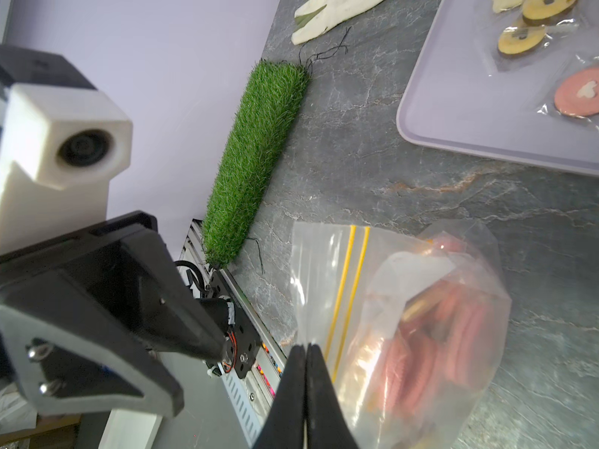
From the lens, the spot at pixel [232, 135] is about 49 cm away.
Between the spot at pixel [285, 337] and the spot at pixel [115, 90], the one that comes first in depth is the spot at pixel [285, 337].
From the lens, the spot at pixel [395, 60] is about 29 cm away.
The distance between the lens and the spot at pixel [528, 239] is 18 cm.
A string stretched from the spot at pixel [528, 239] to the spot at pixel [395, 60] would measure 23 cm.
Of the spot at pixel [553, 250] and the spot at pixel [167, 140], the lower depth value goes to the spot at pixel [553, 250].
